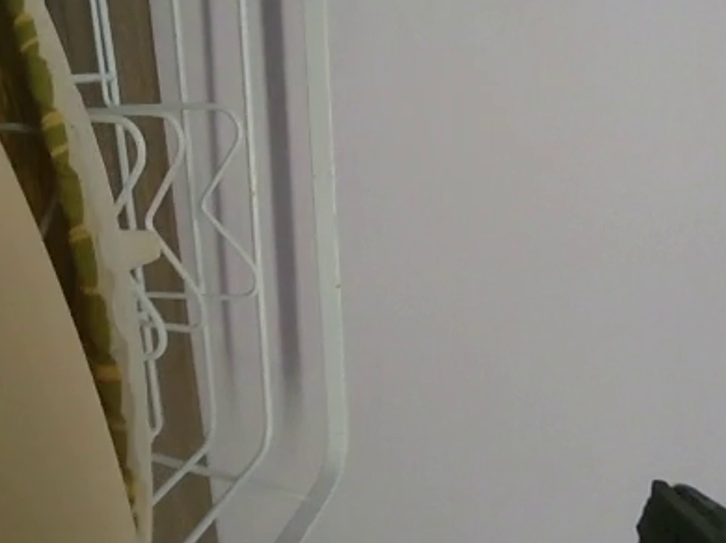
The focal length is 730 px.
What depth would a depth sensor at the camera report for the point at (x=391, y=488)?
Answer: The camera is 42.2 cm from the point at (x=391, y=488).
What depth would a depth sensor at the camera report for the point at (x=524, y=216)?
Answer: The camera is 34.3 cm from the point at (x=524, y=216).
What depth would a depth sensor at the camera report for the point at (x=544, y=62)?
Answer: The camera is 31.7 cm from the point at (x=544, y=62).
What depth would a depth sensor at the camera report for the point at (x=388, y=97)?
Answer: The camera is 34.7 cm from the point at (x=388, y=97).
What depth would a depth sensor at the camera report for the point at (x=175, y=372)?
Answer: The camera is 40.9 cm from the point at (x=175, y=372).
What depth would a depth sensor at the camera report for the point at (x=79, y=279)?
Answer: The camera is 12.3 cm from the point at (x=79, y=279).
